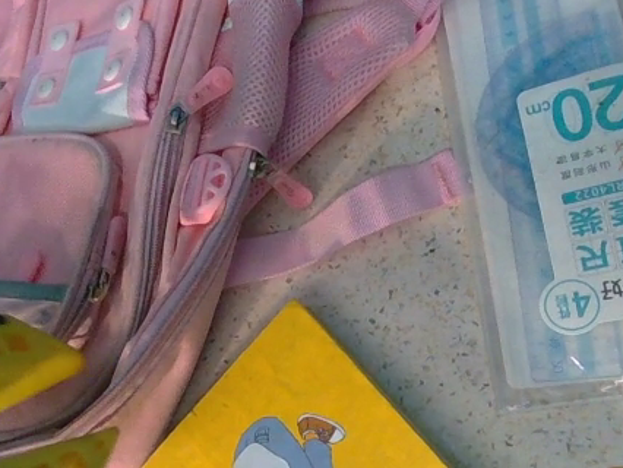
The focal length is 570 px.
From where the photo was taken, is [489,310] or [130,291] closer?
[489,310]

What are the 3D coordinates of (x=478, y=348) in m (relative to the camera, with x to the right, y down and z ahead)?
(0.073, 0.050, 0.247)

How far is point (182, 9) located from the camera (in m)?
0.320

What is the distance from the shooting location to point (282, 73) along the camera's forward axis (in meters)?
0.286

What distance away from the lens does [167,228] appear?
0.288 m

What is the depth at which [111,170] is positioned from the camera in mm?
304

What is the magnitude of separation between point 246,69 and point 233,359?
0.145m

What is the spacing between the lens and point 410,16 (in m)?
0.306

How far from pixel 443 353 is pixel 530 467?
0.058 metres

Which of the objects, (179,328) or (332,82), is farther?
(332,82)

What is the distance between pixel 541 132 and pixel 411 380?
0.407 ft

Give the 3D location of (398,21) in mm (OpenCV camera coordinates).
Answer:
(44, -108, 304)

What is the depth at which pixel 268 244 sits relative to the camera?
0.307 meters

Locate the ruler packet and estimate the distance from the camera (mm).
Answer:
(590,165), 244 mm

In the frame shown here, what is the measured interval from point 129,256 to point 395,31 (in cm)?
17.7

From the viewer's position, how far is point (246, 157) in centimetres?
27.4

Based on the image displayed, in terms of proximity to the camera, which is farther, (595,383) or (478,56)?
(478,56)

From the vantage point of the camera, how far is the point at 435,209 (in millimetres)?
276
